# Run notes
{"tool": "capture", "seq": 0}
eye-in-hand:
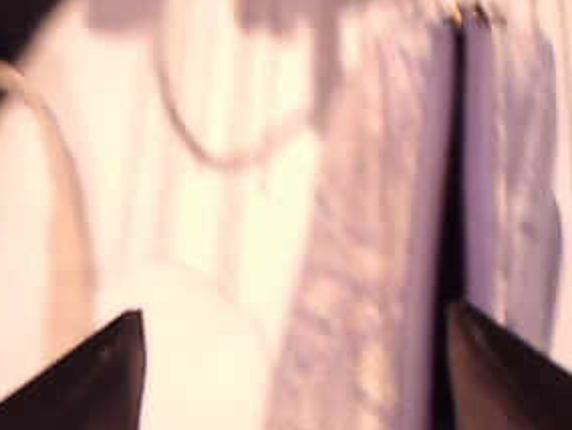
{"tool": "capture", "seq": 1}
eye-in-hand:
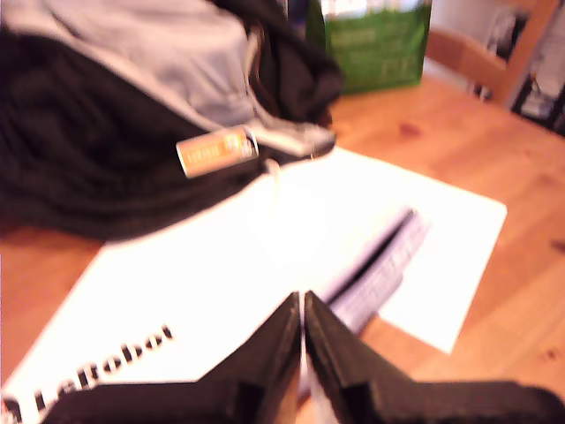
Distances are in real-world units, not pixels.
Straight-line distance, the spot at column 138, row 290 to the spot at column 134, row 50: 27 centimetres.
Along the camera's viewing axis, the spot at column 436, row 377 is 32 centimetres out.
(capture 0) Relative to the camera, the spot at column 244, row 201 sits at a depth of 30 centimetres.
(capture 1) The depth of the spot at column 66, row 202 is 40 centimetres.
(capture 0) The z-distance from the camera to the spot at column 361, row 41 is 30 centimetres.
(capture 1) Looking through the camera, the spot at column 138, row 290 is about 38 centimetres away.
